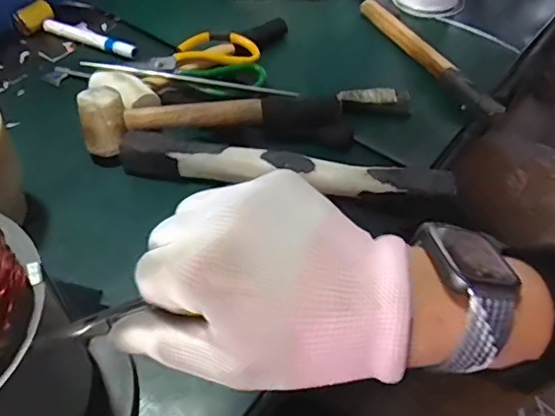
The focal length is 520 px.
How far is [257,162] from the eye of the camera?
19.66 inches

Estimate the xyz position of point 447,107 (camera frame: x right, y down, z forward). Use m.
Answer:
(0.196, -0.115, 0.615)

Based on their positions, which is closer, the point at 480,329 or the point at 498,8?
the point at 480,329

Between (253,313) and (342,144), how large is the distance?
38.8 centimetres

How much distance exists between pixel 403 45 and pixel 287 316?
0.568 m

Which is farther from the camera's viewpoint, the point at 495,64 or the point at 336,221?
the point at 495,64

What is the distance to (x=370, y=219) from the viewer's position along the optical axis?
0.498 metres

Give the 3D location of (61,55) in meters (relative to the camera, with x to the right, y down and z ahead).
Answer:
(-0.274, -0.193, 0.671)

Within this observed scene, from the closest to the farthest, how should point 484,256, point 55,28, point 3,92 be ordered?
point 484,256
point 3,92
point 55,28

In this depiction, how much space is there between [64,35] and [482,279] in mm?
640

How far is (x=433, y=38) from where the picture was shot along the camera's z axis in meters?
0.778

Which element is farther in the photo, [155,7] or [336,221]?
[155,7]

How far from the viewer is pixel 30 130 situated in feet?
1.874

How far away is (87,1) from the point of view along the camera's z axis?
74.6 cm

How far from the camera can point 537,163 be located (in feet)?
3.320

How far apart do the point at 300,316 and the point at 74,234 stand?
13.87 inches

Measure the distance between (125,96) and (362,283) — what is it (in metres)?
0.412

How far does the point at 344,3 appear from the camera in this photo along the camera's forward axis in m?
0.783

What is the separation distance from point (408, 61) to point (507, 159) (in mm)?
470

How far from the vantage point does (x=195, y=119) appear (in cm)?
53.8

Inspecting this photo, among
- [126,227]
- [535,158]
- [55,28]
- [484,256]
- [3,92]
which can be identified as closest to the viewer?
[484,256]

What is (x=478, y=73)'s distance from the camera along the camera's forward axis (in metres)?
0.749

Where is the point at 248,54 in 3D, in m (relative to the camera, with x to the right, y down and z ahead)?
(-0.035, -0.184, 0.643)
